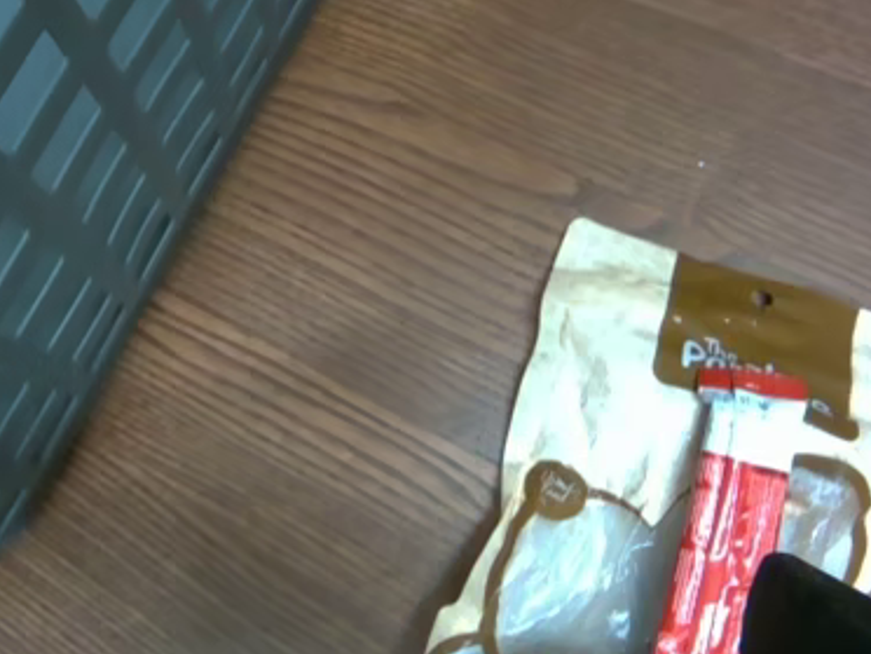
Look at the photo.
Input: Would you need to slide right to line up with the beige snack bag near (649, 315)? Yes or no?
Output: Yes
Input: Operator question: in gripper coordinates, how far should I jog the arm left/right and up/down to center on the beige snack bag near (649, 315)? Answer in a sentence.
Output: To center the beige snack bag near (649, 315) on the tool axis, the gripper moves 0.125m right and 0.052m down.
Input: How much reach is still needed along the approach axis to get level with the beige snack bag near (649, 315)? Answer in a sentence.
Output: The beige snack bag near (649, 315) lies ahead of the gripper tips, along the gripper axis, by 0.197m.
